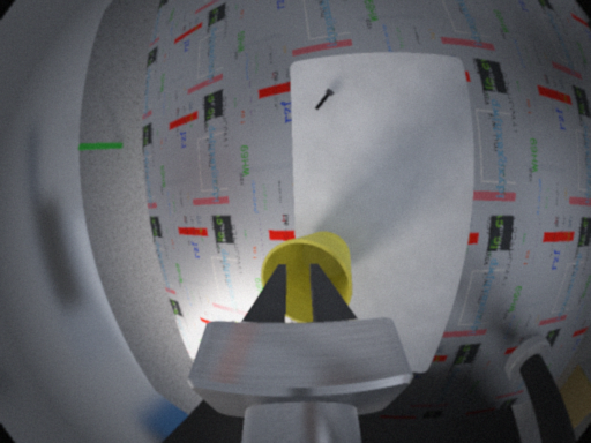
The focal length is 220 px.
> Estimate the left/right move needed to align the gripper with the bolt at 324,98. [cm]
Roughly 3.1 cm to the right.
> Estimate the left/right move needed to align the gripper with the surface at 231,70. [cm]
Roughly 9.4 cm to the left.
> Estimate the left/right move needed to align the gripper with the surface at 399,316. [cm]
Roughly 13.3 cm to the right.
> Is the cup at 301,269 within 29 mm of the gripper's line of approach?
no
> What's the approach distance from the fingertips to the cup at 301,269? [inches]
It's 2.8 in.
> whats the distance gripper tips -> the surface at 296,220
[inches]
My estimate: 4.1 in.
